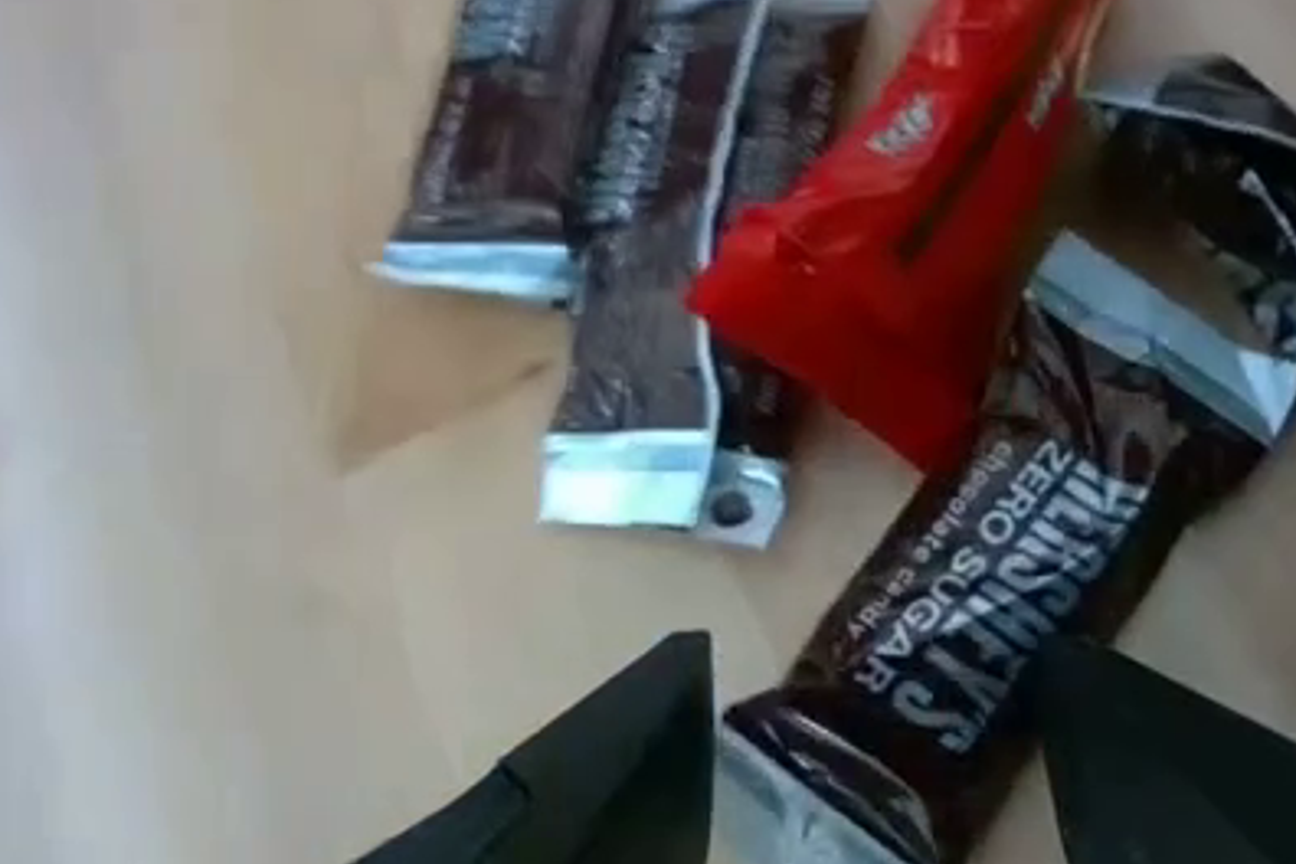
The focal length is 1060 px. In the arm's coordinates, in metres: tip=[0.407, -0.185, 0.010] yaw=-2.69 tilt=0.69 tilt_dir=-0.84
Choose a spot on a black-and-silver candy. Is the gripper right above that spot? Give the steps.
Black-and-silver candy: at (990, 616)
Going straight down, the gripper lands at: (884, 679)
Offset right in the image ≈ 0.012 m
Offset up in the image ≈ 0.006 m
Image right, in the arm's axes = (cos(yaw), sin(yaw)) = (cos(-2.69), sin(-2.69)) = (-0.900, -0.436)
Image up, in the arm's axes = (-sin(yaw), cos(yaw)) = (0.436, -0.900)
Move = offset right × image right + offset up × image up = 0.012 × (-0.900, -0.436) + 0.006 × (0.436, -0.900) = (-0.008, -0.011) m
Goal = tip + move = (0.407, -0.185) + (-0.008, -0.011) = (0.399, -0.196) m
Distance to move = √((-0.008)² + (-0.011)²) = 0.014 m
Lined up (within 0.02 m)? 0.014 < 0.02, so yes
